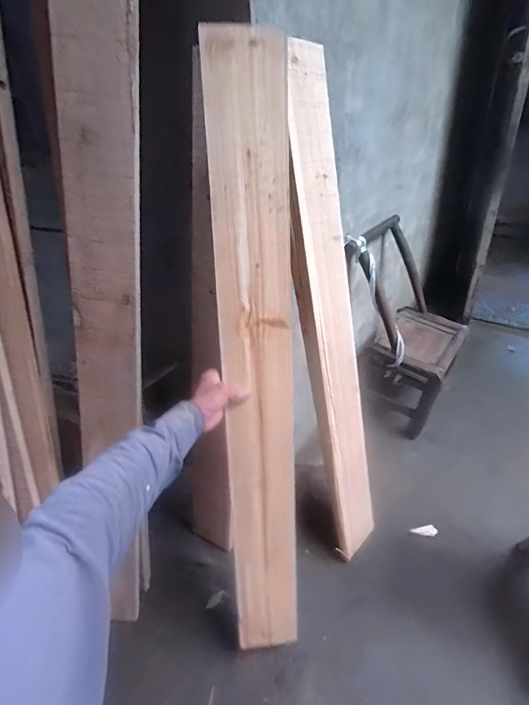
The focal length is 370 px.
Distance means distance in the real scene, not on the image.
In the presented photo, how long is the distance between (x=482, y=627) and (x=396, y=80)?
1506 millimetres

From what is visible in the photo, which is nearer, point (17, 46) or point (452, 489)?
point (17, 46)

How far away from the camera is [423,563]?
950 millimetres

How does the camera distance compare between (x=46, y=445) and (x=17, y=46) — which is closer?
(x=17, y=46)

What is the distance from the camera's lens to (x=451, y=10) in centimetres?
139.3

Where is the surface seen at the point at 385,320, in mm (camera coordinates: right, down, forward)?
(387, -102, 1185)

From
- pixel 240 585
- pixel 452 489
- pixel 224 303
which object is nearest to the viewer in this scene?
pixel 224 303

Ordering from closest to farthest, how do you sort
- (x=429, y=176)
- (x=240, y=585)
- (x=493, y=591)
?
(x=240, y=585) < (x=493, y=591) < (x=429, y=176)

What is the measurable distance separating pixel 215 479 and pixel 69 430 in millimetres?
425

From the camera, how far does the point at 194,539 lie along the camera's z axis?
103.3 centimetres

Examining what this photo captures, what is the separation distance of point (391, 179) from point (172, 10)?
3.094ft

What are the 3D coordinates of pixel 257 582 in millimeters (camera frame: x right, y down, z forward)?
(-15, 475, 764)

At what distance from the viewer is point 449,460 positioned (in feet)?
4.17

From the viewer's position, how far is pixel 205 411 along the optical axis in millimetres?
584

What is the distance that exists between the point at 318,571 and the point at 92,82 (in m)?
1.08

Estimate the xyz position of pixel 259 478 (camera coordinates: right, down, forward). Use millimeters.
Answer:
(-9, 237, 698)

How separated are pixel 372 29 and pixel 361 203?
1.390ft

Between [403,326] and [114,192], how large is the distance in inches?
42.74

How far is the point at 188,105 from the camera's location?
26.16 inches

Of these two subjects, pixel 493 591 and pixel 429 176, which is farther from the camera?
pixel 429 176

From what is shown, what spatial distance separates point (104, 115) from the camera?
21.03 inches

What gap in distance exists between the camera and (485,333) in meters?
1.85
